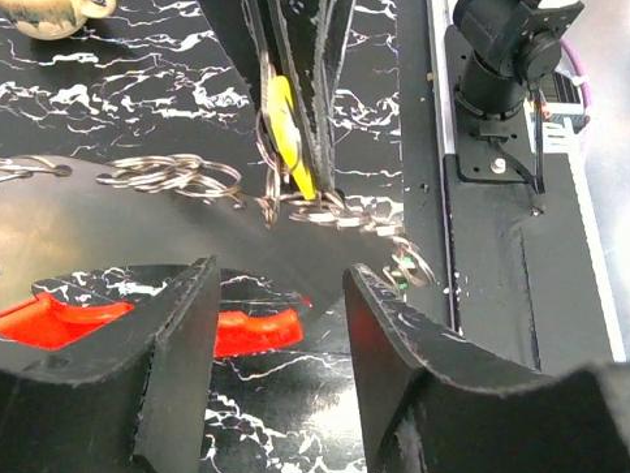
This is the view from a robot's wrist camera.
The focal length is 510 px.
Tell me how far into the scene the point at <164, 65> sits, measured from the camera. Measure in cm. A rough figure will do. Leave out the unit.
54

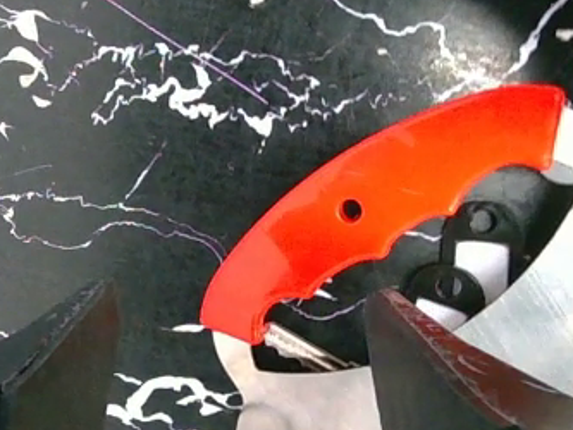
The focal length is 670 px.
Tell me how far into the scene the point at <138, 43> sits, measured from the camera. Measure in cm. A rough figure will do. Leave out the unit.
20

